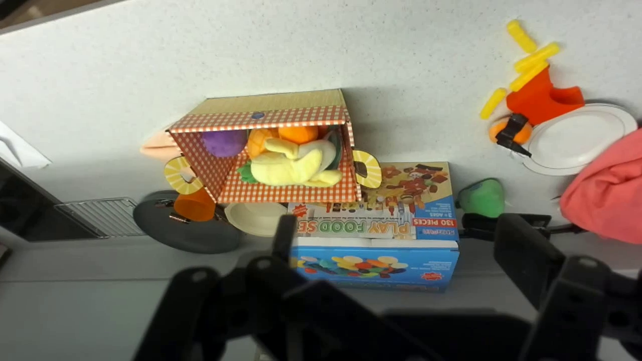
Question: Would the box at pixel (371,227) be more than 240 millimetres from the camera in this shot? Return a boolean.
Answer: True

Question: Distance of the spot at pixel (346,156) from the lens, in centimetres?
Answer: Estimated at 59 centimetres.

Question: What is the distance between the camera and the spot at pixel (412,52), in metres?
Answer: About 0.50 metres from the camera.

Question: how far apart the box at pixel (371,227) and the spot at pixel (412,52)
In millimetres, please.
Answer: Approximately 267 millimetres.

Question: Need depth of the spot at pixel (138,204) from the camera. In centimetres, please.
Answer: Maybe 89 centimetres.

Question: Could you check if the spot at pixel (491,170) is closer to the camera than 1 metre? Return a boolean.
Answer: True

